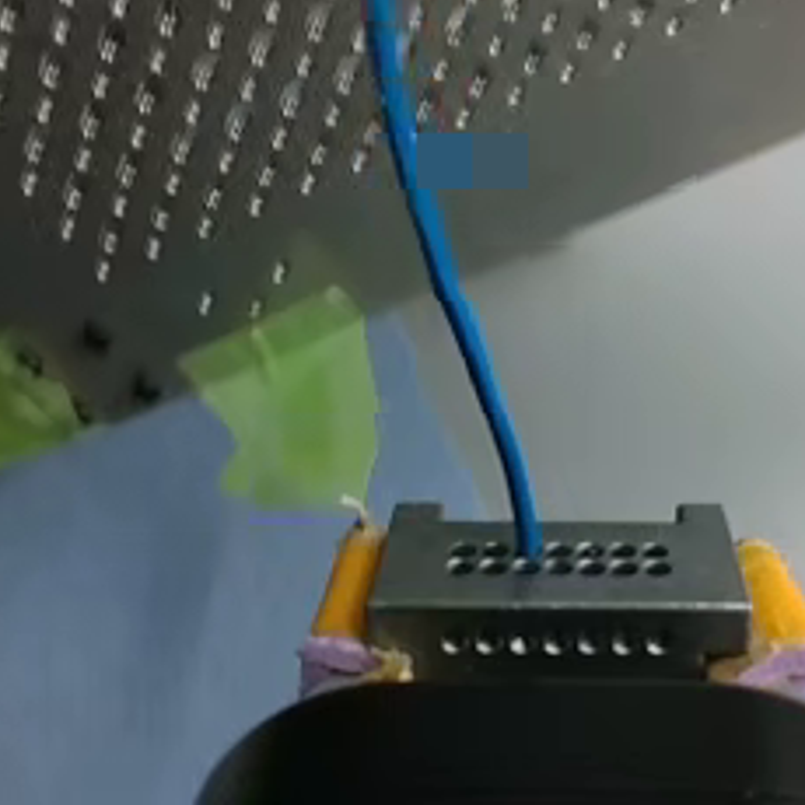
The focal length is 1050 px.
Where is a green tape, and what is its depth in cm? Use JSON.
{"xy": [281, 376], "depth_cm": 40.9}
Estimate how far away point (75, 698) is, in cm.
53.2
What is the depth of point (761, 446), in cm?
76.8
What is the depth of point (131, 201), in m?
0.348
